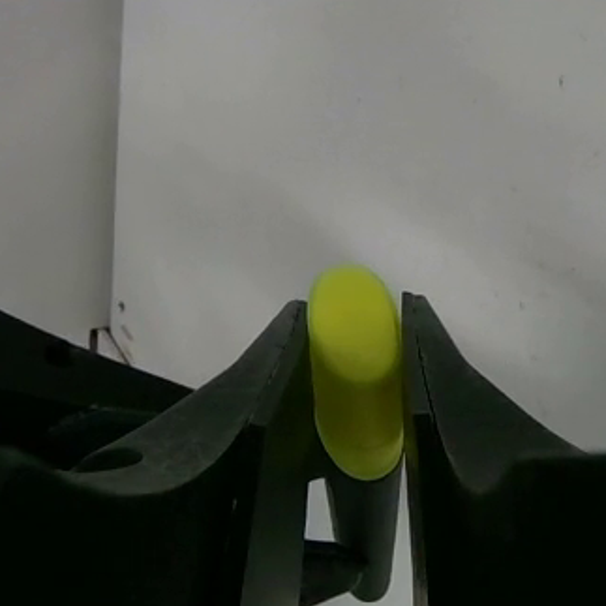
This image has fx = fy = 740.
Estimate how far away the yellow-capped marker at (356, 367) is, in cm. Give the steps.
Actual span ≈ 3.8 cm
Edge pixels: (349, 266), (364, 479)
Span in pixels = sqrt((364 - 349)^2 + (479 - 266)^2) = 214 px
Depth = focal length * actual span / span in pixels = 740 * 3.8 / 214 = 13.1 cm
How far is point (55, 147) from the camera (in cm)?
64.5
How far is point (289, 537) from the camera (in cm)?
8.4
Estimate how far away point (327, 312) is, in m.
0.130
